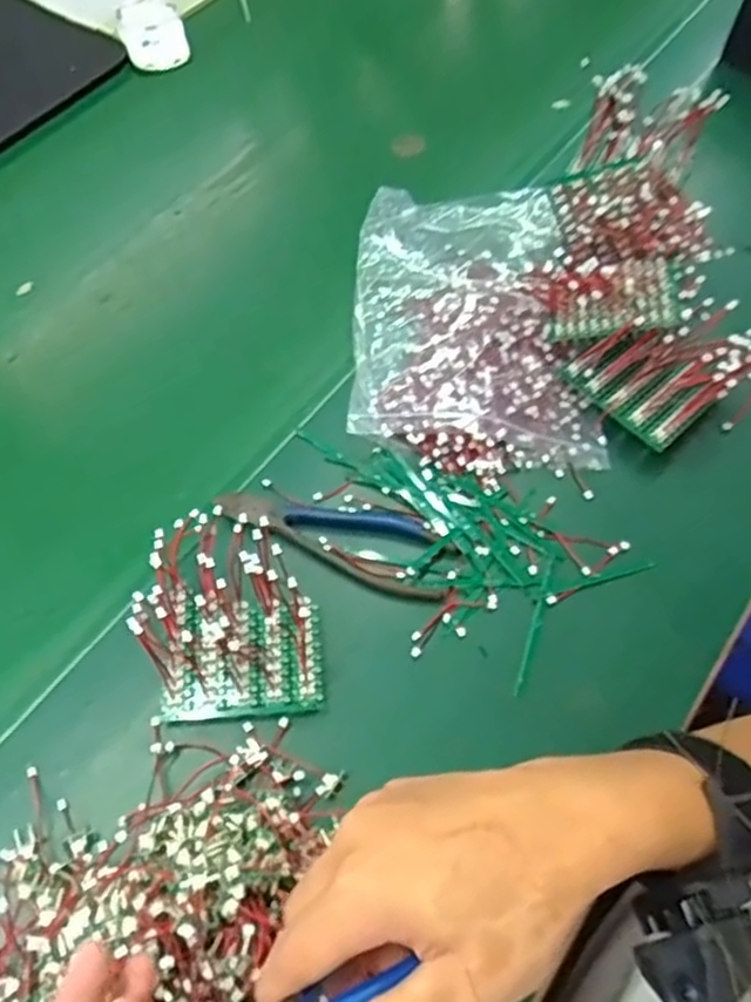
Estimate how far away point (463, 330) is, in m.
0.544
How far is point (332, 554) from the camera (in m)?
0.475
